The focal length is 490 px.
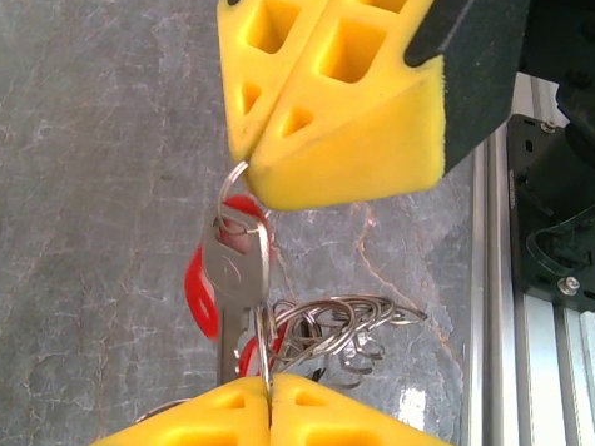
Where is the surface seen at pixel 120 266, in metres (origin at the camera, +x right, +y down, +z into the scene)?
(-0.112, 0.027, 0.305)

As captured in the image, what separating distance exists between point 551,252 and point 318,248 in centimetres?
17.6

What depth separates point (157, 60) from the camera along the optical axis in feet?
1.410

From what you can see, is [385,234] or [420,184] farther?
[385,234]

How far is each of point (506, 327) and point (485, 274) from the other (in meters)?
0.040

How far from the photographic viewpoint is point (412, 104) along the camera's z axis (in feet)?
0.273

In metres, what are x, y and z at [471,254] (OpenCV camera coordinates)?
(0.129, 0.024, 0.375)

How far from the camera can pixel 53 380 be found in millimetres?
257

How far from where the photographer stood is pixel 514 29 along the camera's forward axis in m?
0.097

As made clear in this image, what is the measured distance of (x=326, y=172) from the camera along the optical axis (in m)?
0.093

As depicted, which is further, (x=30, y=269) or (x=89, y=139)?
(x=89, y=139)

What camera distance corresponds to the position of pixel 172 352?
280 millimetres

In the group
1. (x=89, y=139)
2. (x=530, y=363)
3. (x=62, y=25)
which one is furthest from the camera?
(x=62, y=25)

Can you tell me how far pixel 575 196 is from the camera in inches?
14.62

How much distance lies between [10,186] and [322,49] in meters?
0.306

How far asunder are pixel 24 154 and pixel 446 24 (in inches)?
13.39

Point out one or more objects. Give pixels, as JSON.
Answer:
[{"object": "keyring", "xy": [262, 347]}]

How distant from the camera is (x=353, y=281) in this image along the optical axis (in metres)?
0.337
